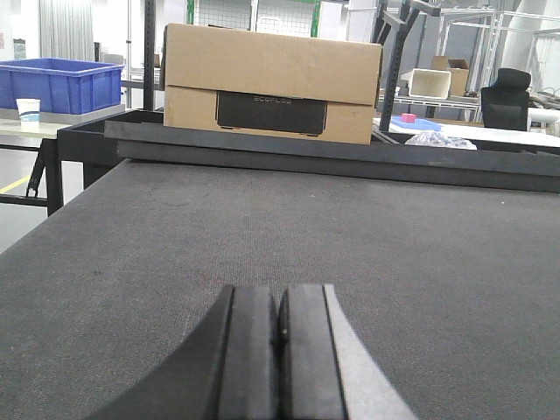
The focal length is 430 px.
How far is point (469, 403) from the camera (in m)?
0.33
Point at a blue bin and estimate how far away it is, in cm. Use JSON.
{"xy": [60, 85], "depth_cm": 141.1}
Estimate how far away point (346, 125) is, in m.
0.95
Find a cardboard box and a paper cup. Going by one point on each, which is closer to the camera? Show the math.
Cardboard box: pixel (267, 80), depth ≈ 91.3 cm
Paper cup: pixel (28, 108), depth ≈ 133.7 cm
Compare the depths: 91.3 < 133.7
Closer: cardboard box
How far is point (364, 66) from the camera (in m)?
0.92
